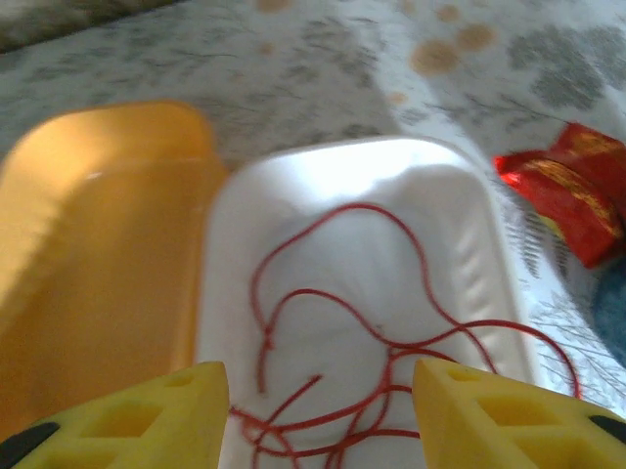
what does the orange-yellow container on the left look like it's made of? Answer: Plastic, by the look of it
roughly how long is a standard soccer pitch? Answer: A standard soccer pitch is about 105 metres long.
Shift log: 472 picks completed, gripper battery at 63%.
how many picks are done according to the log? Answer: The log says 472 picks are completed.
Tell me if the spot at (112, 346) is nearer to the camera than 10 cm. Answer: No
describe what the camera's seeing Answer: Yellow gripper fingers are over a white tray holding tangled red cord, with an orange-yellow container to the left and a shiny red wrapped item to the right, all on a patterned cloth.
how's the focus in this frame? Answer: Soft, a bit blurry overall
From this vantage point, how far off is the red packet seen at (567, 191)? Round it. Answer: Approx. 23 cm
